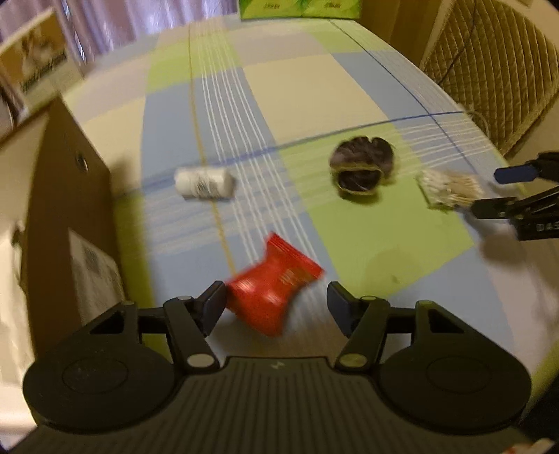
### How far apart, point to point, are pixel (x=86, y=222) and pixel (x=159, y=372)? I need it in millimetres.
roughly 157 millimetres

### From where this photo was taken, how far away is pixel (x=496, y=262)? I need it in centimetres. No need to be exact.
Somewhere near 20 centimetres.

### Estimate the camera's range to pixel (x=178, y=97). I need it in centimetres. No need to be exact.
It's 29 centimetres away.

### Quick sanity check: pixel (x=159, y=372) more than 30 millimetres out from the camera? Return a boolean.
true

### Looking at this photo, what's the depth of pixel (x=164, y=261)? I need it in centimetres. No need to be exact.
That's 20 centimetres.

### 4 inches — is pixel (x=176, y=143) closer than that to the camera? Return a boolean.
false

